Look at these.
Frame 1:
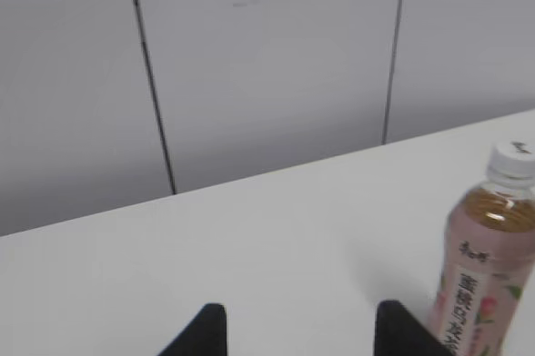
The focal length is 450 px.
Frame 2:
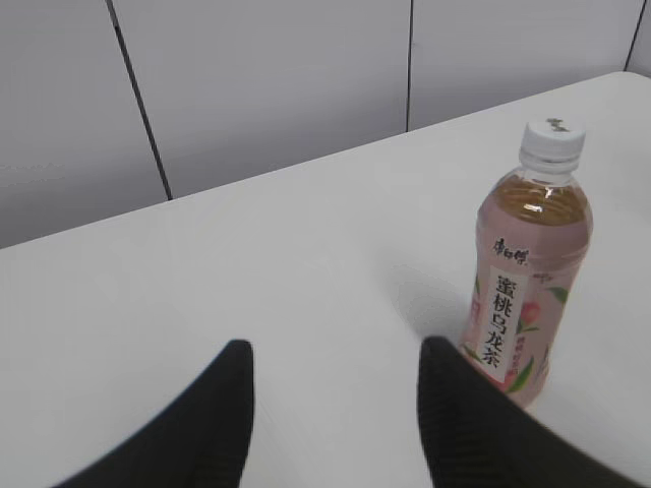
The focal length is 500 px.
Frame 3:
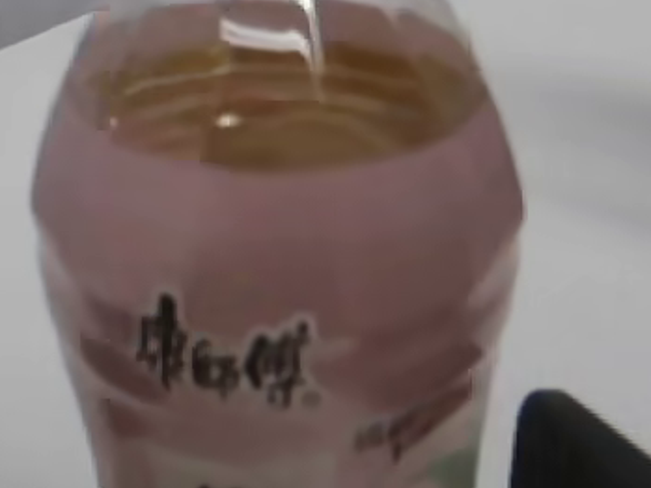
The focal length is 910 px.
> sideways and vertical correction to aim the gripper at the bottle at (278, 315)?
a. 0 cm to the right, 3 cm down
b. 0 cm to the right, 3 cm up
b.
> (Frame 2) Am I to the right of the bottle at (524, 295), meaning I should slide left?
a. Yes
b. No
b.
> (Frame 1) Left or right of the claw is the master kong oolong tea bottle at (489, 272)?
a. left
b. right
b.
